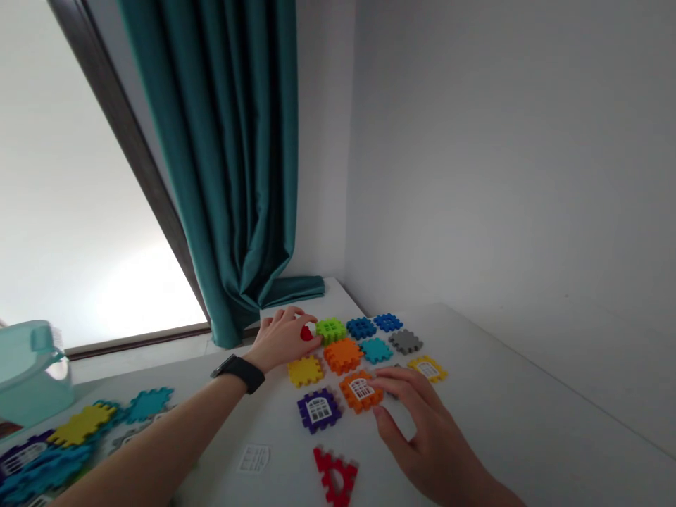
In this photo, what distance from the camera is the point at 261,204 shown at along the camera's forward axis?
0.689 metres

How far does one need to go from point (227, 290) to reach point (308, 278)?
39.0 centimetres

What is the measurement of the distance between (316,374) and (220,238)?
2.036 feet

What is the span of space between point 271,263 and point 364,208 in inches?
22.51

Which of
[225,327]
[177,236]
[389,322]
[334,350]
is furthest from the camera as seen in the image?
[225,327]

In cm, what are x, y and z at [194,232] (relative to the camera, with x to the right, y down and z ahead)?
(-46.1, -9.2, 69.0)

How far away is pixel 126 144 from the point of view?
2.035 ft

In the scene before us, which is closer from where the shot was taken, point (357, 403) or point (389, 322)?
point (357, 403)

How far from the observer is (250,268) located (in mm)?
819

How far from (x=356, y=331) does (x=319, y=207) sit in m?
0.756

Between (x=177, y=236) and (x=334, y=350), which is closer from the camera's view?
(x=334, y=350)

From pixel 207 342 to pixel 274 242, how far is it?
3.196 feet

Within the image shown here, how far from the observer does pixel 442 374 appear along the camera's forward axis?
0.382m

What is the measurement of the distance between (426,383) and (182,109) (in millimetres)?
842

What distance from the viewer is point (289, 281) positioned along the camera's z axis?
44.61 inches

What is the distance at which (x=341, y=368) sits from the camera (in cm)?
38.3

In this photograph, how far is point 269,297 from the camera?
1.003 meters

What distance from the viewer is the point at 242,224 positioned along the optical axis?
0.768 m

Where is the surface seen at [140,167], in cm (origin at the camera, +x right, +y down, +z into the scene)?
(-61.5, -35.8, 66.4)

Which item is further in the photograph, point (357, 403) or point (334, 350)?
point (334, 350)

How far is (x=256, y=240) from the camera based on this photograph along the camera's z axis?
766 millimetres

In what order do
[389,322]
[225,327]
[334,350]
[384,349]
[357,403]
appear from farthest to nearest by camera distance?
[225,327] > [389,322] > [384,349] > [334,350] > [357,403]

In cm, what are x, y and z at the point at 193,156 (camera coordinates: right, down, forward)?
(-38.5, -34.6, 57.4)
